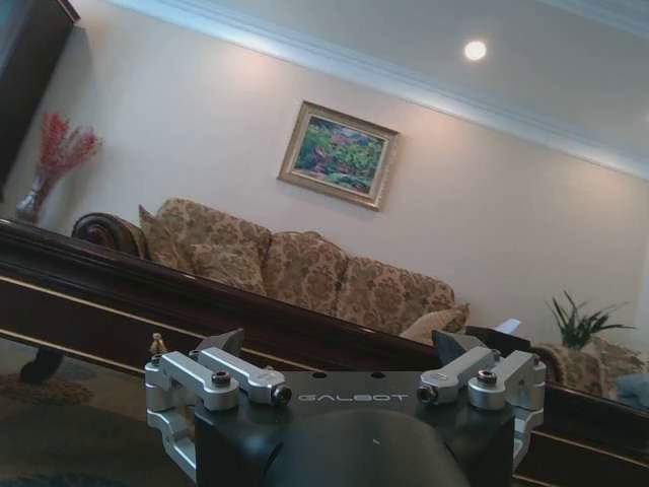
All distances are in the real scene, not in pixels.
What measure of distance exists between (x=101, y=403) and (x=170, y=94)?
2363 mm

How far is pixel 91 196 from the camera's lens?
9.227 feet

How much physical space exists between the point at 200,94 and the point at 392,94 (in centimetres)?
149.4

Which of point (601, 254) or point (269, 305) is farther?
point (601, 254)

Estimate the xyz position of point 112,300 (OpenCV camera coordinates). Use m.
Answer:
(-0.394, 0.102, 0.750)

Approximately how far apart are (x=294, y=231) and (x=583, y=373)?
5.906 feet

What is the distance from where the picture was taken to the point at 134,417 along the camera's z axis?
1.325m

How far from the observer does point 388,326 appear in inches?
97.61

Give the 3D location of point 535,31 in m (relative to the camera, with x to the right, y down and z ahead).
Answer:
(1.332, -1.328, 2.426)

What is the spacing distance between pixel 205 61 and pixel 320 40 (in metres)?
0.910

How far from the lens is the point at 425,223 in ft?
9.919

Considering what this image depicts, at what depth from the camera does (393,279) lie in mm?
2615

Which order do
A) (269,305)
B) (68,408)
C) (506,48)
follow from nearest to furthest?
(269,305) → (68,408) → (506,48)

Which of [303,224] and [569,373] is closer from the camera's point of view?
[569,373]

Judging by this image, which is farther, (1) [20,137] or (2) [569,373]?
(1) [20,137]

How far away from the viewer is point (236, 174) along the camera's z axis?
2.938 meters

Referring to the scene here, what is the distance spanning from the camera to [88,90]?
2916 mm

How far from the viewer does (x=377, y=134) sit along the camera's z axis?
10.066 ft

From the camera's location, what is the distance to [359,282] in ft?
8.490

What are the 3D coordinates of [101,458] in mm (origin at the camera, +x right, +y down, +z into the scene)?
(-559, 541, 1012)

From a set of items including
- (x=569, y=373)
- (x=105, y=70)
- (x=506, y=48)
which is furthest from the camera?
(x=105, y=70)

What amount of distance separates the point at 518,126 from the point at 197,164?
100.86 inches

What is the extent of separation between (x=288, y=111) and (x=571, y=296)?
102.74 inches
